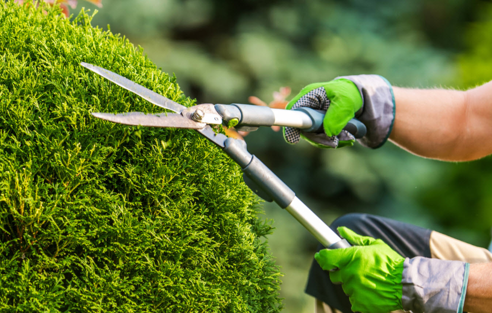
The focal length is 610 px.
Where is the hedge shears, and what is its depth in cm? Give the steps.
Position in the image: (236, 146)
Opposite edges: (82, 62), (348, 244)
Apparent size = √((348 - 82)² + (244 - 62)²) = 322 px
Real size ≈ 52.8 cm
Distance from the camera = focal length · real size / apparent size = 610 · 52.8 / 322 = 100.0 cm
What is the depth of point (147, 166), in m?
0.93
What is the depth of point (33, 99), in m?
0.88
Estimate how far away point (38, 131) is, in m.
0.88
